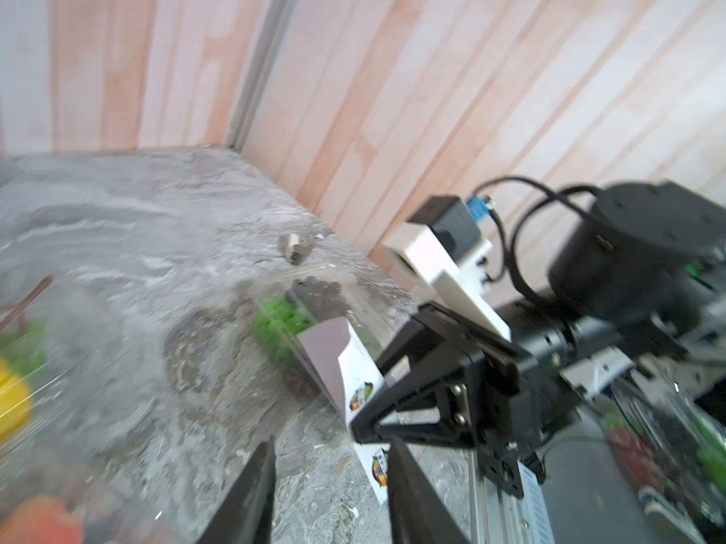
- Is the surface at column 177, row 108 further back in the scene than the surface at column 387, row 149?
- no
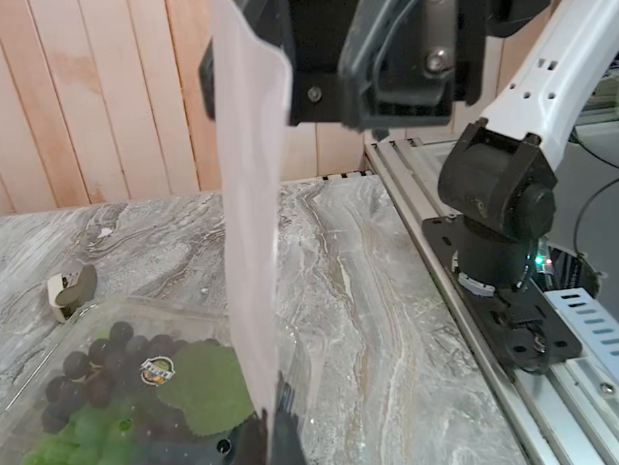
- Is the surface at column 549, row 115 further back in the scene than the surface at column 400, row 292?
- no
